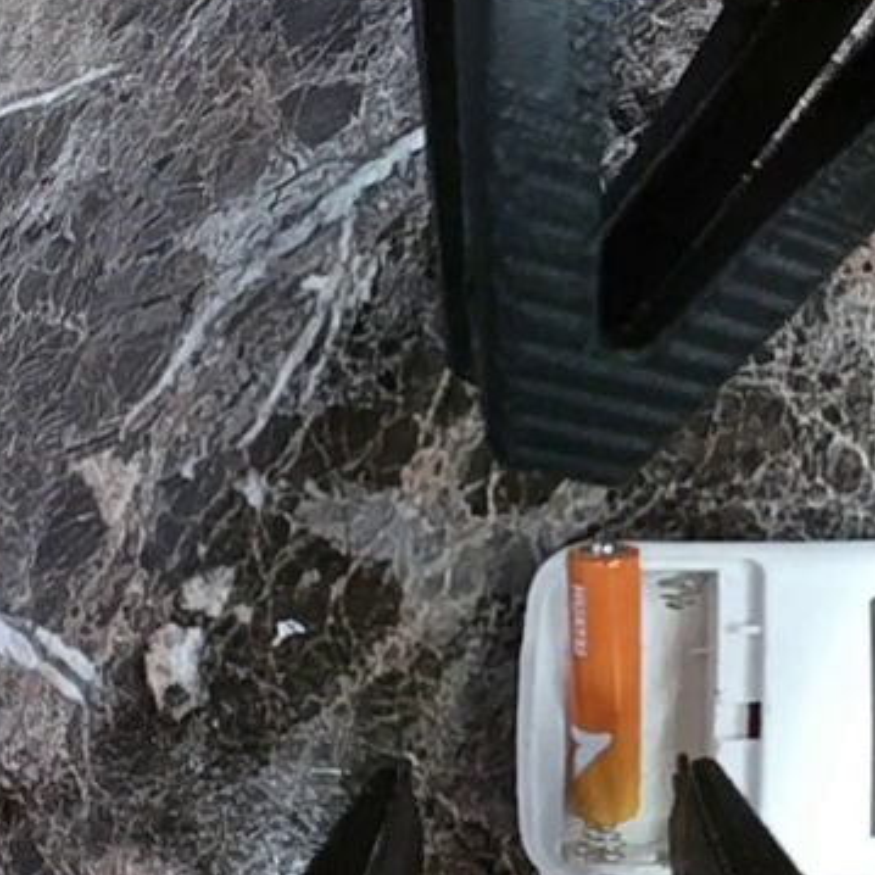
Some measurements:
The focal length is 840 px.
### To point the jaws dead-on at the orange battery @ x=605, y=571, how much should they move horizontally and vertically in the end effector's frame?
0.8 centimetres right / 1.6 centimetres up

### How far in the gripper's pointing direction does the orange battery lie beyond the fingertips?
2.6 centimetres

